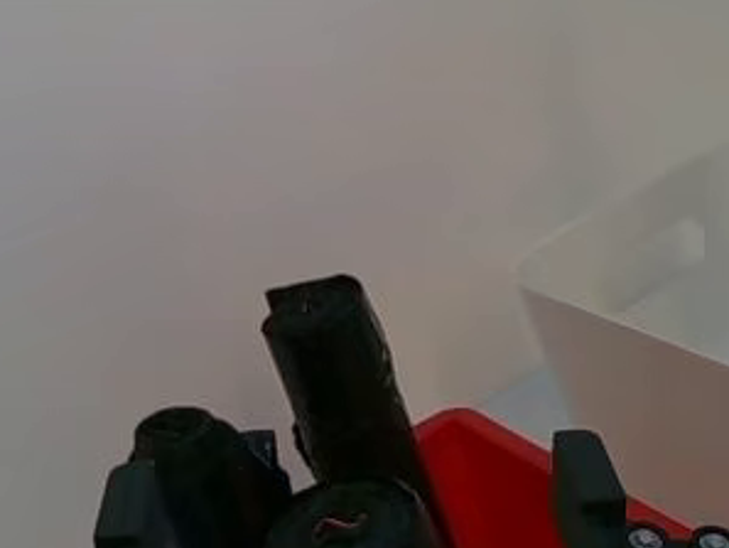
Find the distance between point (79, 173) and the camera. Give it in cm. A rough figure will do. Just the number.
44

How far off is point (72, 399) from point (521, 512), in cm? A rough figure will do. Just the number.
21

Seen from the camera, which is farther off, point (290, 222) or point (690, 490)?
point (290, 222)

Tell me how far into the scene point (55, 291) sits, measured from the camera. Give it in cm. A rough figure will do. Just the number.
44

